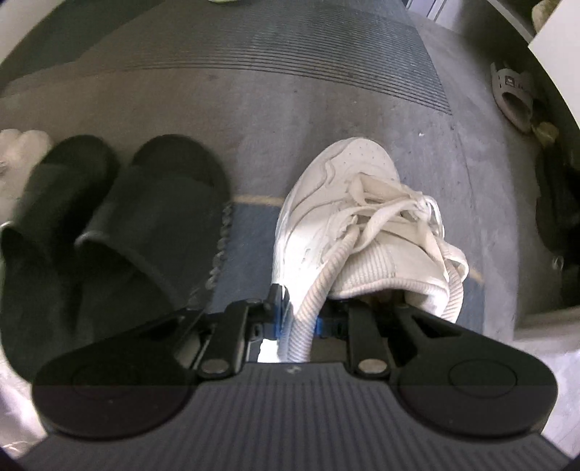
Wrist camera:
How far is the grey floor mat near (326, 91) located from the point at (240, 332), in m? Approx. 0.33 m.
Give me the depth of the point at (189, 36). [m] Approx. 0.34 m.
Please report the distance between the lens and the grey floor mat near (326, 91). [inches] Approx. 12 in.
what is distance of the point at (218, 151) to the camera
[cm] Approx. 27 cm.
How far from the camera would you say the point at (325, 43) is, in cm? Approx. 36 cm.
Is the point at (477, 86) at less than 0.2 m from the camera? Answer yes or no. No.
